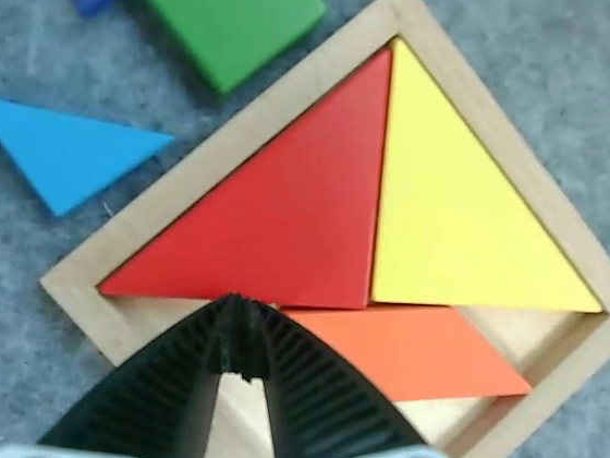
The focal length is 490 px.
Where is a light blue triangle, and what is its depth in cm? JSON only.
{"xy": [61, 149], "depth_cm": 11.8}
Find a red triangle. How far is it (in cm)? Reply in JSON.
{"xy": [279, 224], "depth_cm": 12.5}
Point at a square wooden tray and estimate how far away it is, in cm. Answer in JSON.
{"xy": [272, 100], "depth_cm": 12.5}
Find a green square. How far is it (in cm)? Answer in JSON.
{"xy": [231, 4], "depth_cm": 12.3}
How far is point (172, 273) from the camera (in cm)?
12.2
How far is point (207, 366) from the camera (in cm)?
9.8
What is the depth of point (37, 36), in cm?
12.5
